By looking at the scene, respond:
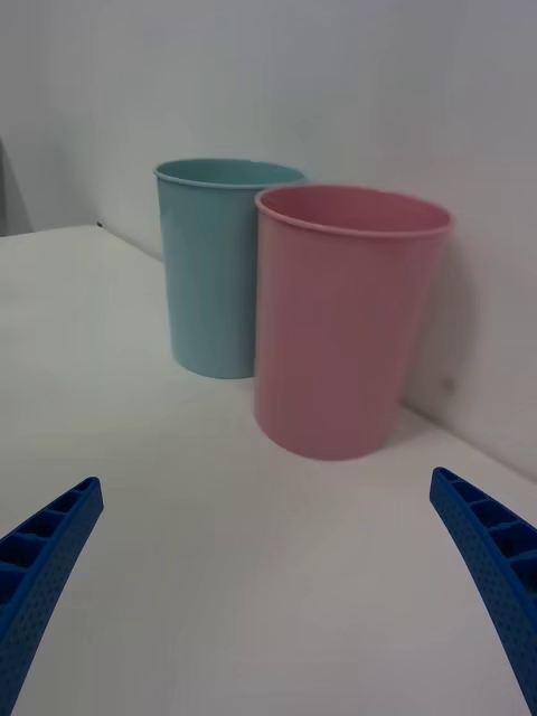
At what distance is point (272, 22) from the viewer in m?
0.477

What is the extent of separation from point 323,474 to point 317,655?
155 mm

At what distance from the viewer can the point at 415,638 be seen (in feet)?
0.946

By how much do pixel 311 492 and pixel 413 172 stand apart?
31.0 cm

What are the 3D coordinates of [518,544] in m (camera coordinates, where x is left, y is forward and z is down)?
(-0.063, 0.107, 0.045)

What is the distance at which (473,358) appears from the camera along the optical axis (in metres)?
0.424

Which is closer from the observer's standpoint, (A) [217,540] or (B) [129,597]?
(B) [129,597]

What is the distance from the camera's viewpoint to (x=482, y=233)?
38.1 centimetres

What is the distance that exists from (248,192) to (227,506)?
0.280 meters

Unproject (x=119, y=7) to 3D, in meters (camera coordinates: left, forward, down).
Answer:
(0.227, 0.683, -0.557)

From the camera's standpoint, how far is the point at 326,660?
273 millimetres

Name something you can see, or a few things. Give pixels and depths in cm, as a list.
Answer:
- light blue bin (213,279): 45.4 cm
- pink bin (336,336): 35.0 cm

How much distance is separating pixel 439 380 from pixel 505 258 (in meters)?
0.142

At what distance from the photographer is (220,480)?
15.46 inches

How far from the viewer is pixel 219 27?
0.538 m

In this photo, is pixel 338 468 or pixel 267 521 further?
pixel 338 468

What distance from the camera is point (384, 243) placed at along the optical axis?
0.993 ft
